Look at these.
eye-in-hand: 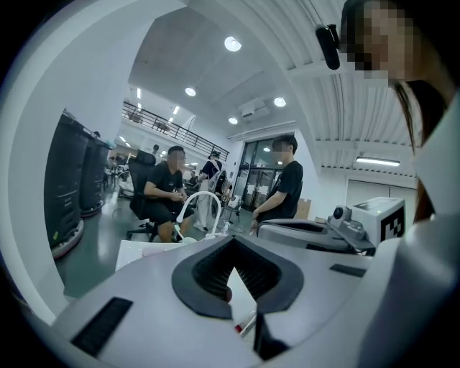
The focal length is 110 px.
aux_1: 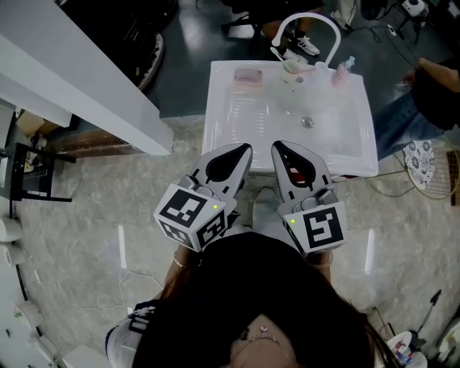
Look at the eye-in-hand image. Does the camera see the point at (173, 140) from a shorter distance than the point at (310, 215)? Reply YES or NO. NO
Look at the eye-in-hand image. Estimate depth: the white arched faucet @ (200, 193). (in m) 0.54
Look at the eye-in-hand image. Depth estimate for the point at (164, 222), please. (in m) 0.98
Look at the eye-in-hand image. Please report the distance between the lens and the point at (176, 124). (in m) 5.49
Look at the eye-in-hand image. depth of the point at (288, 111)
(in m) 4.58
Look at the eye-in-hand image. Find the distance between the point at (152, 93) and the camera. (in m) 4.09
